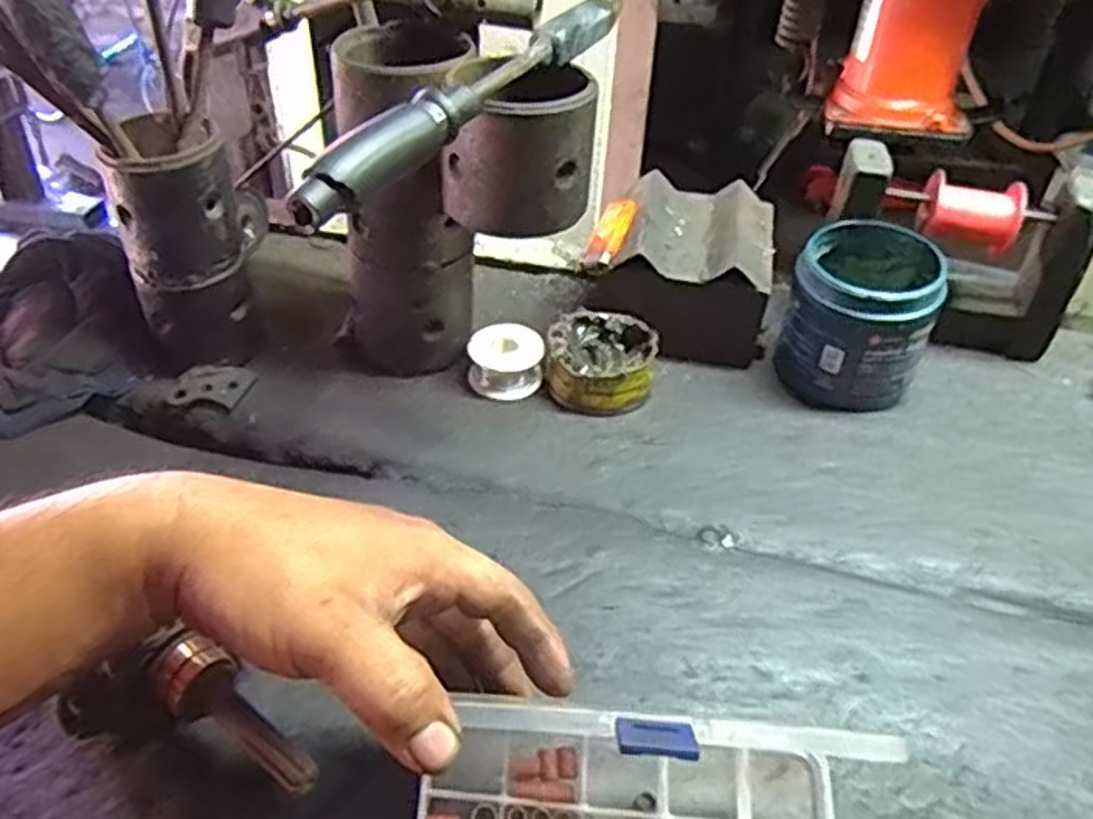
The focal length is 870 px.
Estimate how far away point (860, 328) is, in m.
0.560
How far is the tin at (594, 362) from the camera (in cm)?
61.9
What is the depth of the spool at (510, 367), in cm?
62.7
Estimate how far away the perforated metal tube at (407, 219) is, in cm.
60.8
